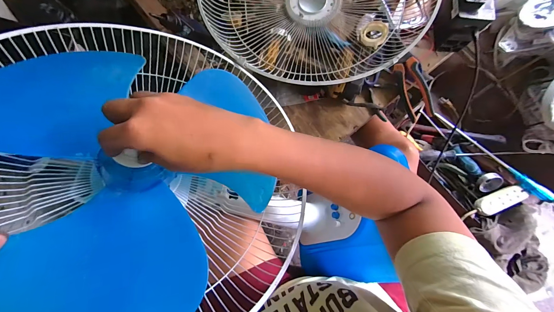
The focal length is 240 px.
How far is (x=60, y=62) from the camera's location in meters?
0.34

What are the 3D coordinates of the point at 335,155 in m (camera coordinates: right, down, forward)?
(0.060, -0.001, 0.247)

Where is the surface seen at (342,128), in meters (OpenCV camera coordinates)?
(0.141, -0.059, 0.522)

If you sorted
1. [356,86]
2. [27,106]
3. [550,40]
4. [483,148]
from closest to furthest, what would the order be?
[27,106]
[356,86]
[550,40]
[483,148]

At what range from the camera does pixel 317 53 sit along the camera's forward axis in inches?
18.85

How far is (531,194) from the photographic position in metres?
0.71

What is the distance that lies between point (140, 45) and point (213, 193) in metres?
0.26

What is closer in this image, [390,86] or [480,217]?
[390,86]

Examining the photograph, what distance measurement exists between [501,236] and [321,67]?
692 mm

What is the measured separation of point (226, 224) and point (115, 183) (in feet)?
0.50

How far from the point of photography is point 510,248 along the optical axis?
0.66 meters

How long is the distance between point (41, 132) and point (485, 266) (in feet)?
1.69

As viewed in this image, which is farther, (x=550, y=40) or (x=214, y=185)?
(x=550, y=40)

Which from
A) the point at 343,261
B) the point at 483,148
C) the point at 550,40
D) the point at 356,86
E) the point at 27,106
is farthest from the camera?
the point at 483,148

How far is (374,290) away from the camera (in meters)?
0.43

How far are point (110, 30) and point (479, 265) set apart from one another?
530 millimetres

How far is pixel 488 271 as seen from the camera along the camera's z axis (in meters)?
0.21

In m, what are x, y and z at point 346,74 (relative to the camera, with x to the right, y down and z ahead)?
(0.131, -0.153, 0.453)

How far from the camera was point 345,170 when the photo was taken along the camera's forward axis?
0.813 feet

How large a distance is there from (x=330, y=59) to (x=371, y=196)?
314 millimetres

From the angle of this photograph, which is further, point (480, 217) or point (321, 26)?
point (480, 217)

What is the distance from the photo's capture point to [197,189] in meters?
0.36

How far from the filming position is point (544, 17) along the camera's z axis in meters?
0.57
